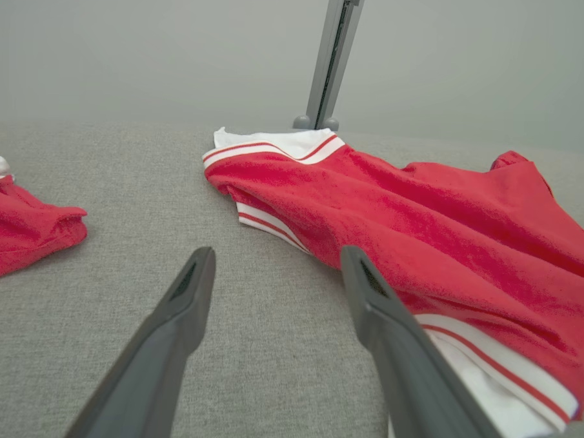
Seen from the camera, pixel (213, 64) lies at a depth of 0.642 m.
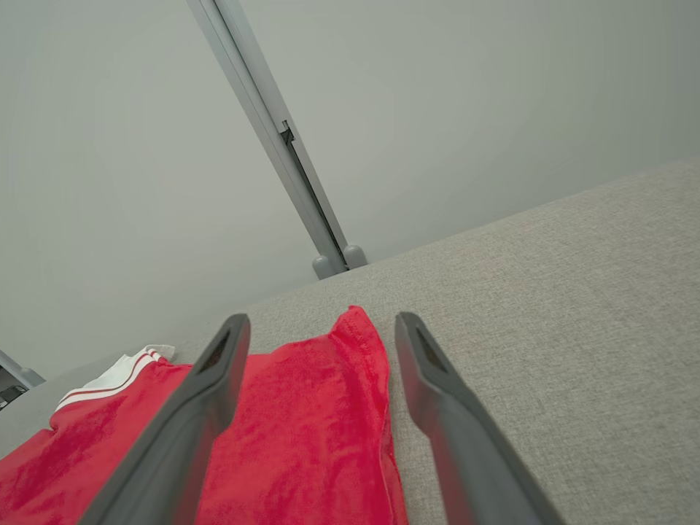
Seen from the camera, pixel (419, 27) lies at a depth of 0.569 m.
